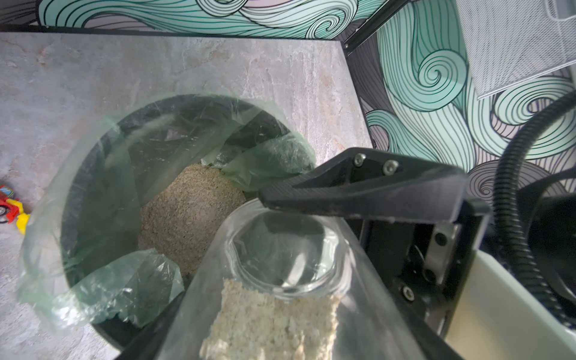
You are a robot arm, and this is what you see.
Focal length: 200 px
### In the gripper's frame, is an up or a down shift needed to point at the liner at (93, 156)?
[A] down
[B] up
[B] up

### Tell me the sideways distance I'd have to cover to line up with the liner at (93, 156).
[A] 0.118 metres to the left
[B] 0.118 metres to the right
[A] 0.118 metres to the left

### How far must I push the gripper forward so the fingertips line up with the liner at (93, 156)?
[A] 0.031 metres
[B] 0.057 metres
[B] 0.057 metres

